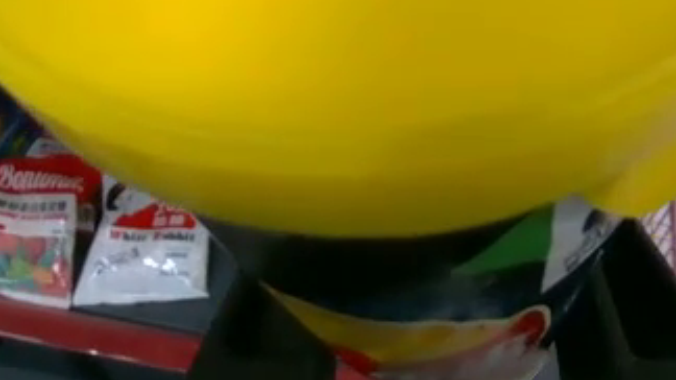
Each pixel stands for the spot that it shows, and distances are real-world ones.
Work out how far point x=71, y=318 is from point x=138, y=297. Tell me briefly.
That's roughly 0.072 m.

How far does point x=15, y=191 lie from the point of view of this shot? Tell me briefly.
It's roughly 0.766 m from the lens.

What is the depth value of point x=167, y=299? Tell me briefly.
Point x=167, y=299 sits about 0.715 m away.

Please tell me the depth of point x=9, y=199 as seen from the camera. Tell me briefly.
0.763 m, roughly.

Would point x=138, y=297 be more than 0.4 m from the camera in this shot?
Yes

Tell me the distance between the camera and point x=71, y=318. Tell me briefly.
The depth is 0.720 m.

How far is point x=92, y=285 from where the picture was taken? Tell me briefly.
Maybe 0.723 m.

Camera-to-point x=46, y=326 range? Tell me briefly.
It's 0.732 m away.

